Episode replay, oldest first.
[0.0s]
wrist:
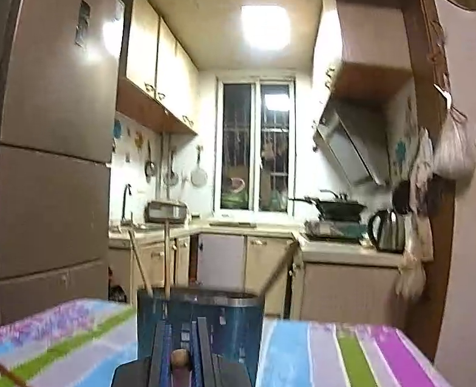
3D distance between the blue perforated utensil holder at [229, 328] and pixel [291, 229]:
9.1 feet
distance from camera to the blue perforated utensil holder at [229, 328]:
1.3 feet
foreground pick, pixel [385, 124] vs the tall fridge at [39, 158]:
the tall fridge at [39, 158]
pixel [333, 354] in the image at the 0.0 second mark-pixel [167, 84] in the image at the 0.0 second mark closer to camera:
pixel [333, 354] in the image at the 0.0 second mark
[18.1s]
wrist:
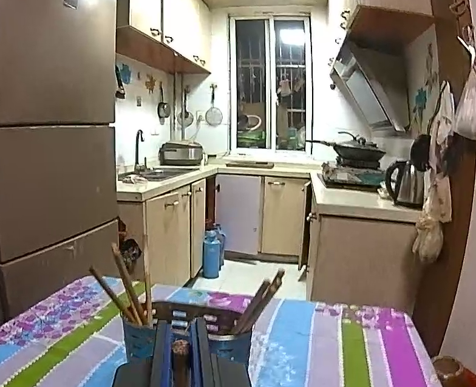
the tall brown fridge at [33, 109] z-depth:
2.8 feet
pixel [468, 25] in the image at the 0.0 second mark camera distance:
4.3 feet
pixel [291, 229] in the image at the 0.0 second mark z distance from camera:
10.2 feet
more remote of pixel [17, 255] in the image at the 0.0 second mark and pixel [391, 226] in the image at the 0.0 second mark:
pixel [391, 226] in the image at the 0.0 second mark
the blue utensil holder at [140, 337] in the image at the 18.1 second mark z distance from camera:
1.2 feet
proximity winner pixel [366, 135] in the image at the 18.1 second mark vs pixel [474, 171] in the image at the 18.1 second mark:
pixel [474, 171] in the image at the 18.1 second mark
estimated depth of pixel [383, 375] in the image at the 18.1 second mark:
1.6 feet
